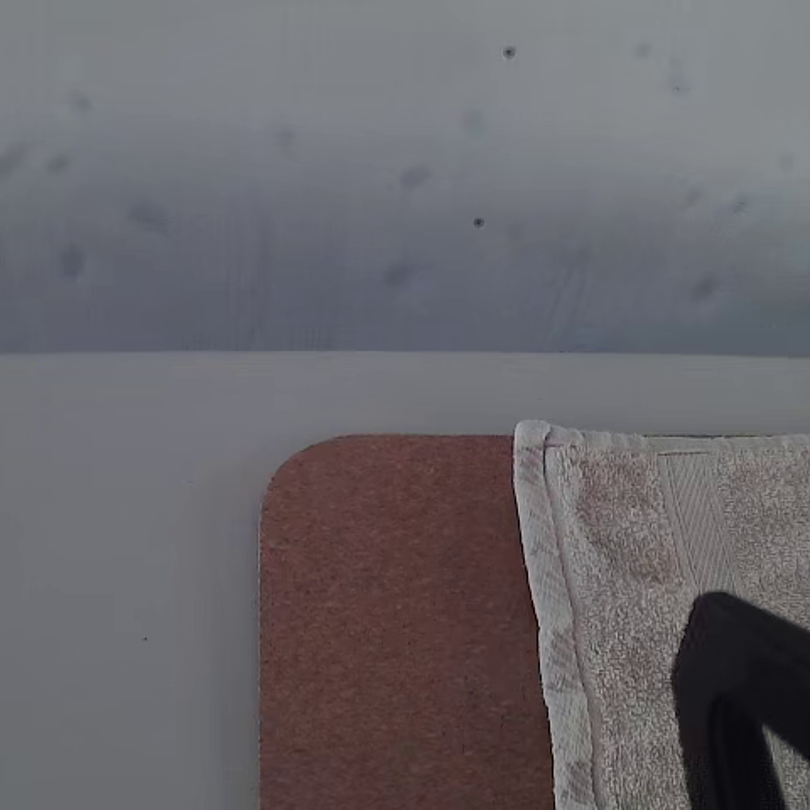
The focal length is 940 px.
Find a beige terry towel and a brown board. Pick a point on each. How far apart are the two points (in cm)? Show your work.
Beige terry towel: pixel (637, 523), depth ~ 33.3 cm
Brown board: pixel (400, 684), depth ~ 29.3 cm
Offset in the image plane ~ 10.5 cm
Depth offset = 33.3 - 29.3 = 4.0 cm
Total distance = sqrt(offset in the image plane**2 + depth offset**2) = sqrt(10.5**2 + 4.0**2) = 11.2 cm
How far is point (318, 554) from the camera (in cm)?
32.3
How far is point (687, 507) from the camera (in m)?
0.34
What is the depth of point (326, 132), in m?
0.62
